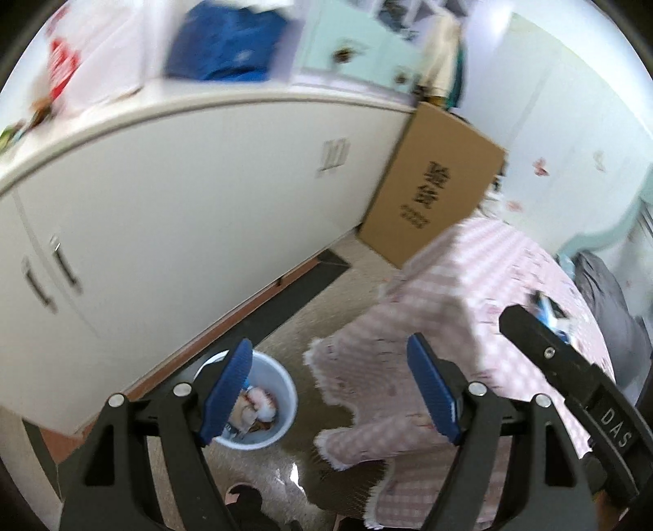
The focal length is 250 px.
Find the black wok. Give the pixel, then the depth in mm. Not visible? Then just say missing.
missing
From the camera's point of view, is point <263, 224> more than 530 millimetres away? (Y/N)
Y
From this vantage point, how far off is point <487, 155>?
798 millimetres
